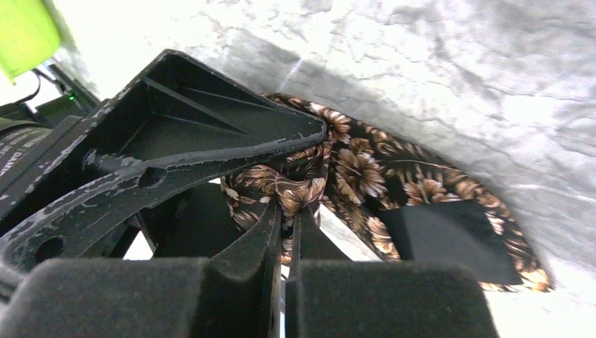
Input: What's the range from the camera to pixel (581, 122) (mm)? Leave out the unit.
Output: 84
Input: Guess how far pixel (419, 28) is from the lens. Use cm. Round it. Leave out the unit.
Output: 10
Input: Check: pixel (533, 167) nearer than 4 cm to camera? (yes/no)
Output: No.
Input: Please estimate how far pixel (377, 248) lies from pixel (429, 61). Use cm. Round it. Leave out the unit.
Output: 10
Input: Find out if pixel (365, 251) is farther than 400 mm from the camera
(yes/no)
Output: No.
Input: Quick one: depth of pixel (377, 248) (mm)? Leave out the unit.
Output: 158
